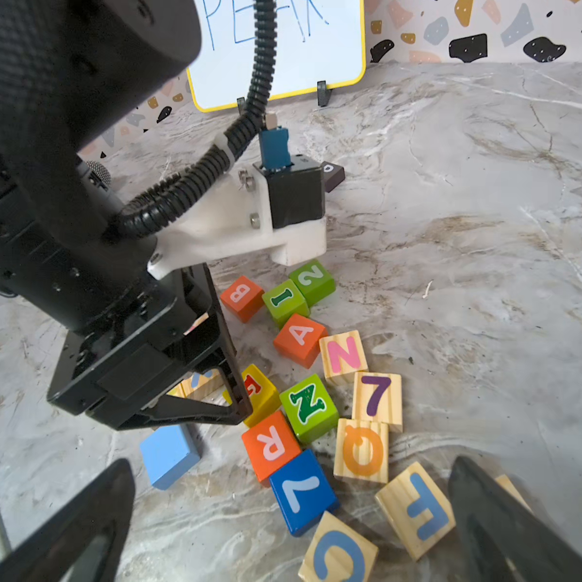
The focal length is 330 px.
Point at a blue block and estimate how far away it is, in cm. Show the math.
Position in the image: (300, 486)
Edge pixels: (279, 505), (327, 480)
Size in pixels = √((327 - 279)² + (505 - 480)²) = 54 px
True size ≈ 2.9 cm
Depth = focal length × true size / size in pixels = 330 × 2.9 / 54 = 17.7 cm
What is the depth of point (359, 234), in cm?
31.6
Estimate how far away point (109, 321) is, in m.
0.143
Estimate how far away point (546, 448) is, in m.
0.177
